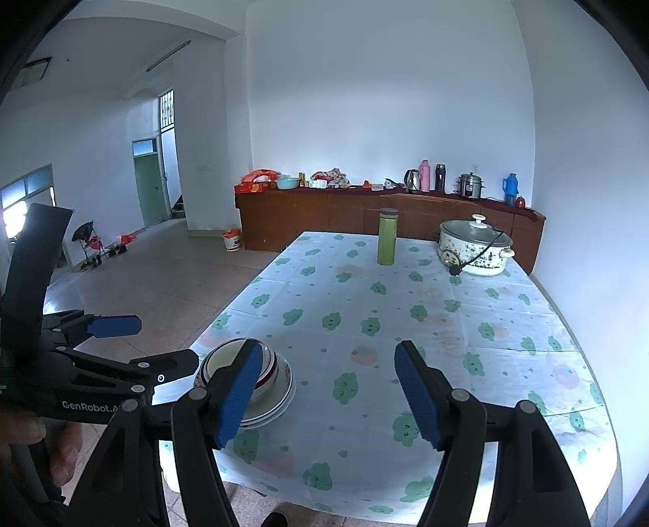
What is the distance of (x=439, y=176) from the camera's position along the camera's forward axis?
7.530 feet

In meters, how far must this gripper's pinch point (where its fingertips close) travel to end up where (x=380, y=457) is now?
0.282

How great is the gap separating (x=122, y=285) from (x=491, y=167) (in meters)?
4.755

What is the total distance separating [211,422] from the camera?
0.072 metres

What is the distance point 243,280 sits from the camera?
2477 mm

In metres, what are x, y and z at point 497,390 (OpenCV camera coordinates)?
(0.323, 0.209, 0.356)

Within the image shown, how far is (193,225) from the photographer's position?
12.798 ft

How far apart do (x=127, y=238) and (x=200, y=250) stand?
2.721 meters

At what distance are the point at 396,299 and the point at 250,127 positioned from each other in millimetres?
3269

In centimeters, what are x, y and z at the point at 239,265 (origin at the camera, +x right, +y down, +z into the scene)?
(-101.8, -16.6, 279.8)

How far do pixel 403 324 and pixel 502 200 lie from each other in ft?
8.988

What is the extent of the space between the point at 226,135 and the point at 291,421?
145.18 inches

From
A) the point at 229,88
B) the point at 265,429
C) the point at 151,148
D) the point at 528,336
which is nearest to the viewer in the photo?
the point at 265,429

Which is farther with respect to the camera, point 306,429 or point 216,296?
point 216,296

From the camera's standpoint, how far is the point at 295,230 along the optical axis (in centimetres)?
288.4

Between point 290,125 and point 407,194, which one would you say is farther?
point 290,125

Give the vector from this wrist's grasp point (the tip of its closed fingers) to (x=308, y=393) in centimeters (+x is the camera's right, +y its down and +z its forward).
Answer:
(-3.2, 16.2, 27.2)

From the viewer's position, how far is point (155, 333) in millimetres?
1729

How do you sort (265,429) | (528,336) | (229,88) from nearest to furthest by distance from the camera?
(265,429), (528,336), (229,88)

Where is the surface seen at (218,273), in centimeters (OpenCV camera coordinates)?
(-123.5, -6.9, 265.6)

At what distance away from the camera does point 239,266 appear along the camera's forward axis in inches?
109.23

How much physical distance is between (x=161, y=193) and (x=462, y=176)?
6.684 metres

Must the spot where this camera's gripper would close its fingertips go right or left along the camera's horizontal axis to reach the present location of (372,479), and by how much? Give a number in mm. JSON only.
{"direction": "right", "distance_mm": 62}

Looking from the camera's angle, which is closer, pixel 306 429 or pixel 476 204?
pixel 306 429

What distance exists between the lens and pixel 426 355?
0.463 metres

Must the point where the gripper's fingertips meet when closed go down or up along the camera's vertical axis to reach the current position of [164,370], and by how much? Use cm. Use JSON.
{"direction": "down", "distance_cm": 1.8}

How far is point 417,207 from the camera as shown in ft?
7.669
